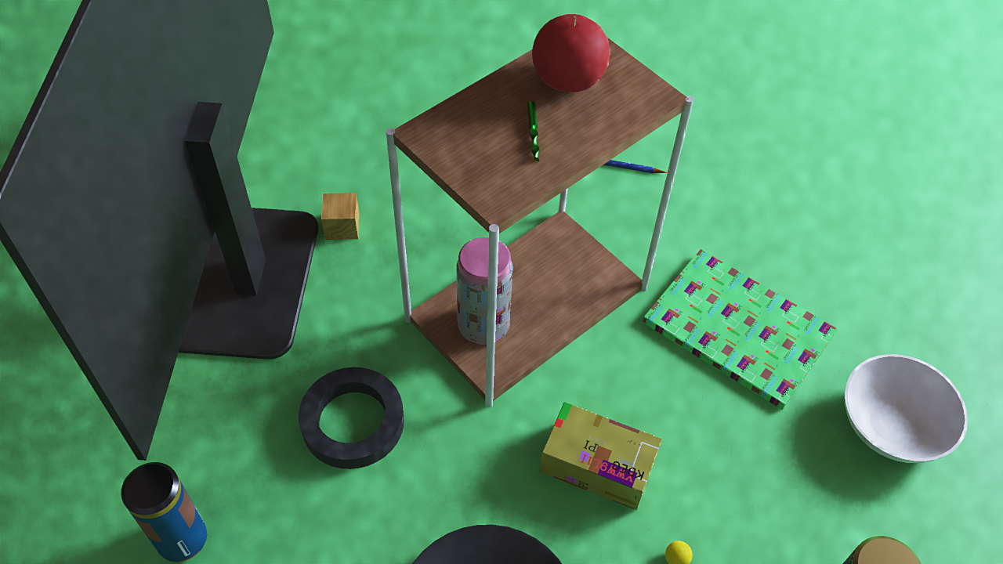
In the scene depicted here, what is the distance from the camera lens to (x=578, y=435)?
3.555 feet

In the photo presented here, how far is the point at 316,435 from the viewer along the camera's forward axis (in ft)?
3.620

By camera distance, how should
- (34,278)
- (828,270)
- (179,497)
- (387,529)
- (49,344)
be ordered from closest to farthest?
(34,278) → (179,497) → (387,529) → (49,344) → (828,270)

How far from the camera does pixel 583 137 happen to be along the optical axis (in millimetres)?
957

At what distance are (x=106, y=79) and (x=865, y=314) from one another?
90.2 cm

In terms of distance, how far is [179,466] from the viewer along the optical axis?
1105 millimetres

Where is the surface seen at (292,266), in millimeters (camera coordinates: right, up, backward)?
(-259, 19, -1251)

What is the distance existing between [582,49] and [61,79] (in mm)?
449

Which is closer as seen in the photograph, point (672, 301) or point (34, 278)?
point (34, 278)

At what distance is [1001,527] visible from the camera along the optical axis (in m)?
1.086

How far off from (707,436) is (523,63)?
0.465m

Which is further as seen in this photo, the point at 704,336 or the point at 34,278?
the point at 704,336

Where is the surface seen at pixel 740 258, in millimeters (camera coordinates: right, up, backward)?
(305, 31, -1288)

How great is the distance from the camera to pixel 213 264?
1250 millimetres

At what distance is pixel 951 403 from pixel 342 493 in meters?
0.687

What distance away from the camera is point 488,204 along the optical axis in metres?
0.907

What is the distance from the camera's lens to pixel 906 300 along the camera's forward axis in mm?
1256
